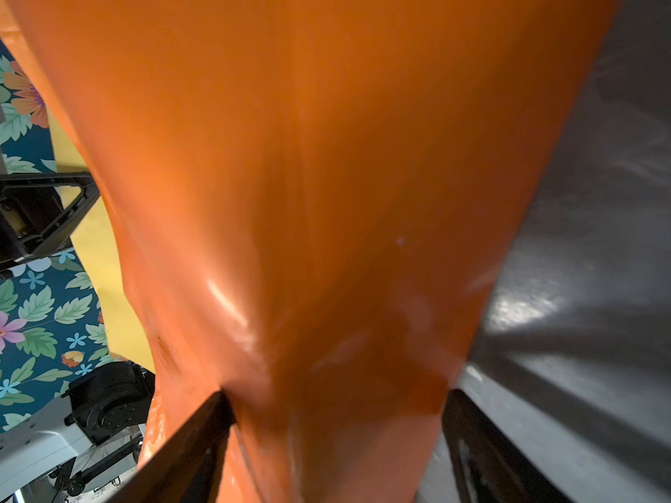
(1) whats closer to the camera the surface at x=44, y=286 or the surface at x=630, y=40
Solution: surface at x=630, y=40
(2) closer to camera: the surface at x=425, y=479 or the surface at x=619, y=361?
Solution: surface at x=619, y=361
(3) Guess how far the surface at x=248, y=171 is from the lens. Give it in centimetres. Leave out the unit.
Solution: 5.1
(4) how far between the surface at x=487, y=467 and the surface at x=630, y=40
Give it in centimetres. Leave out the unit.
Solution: 8.9
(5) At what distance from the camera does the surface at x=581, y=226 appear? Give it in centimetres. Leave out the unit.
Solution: 6.6
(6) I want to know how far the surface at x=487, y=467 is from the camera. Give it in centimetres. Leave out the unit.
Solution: 6.6
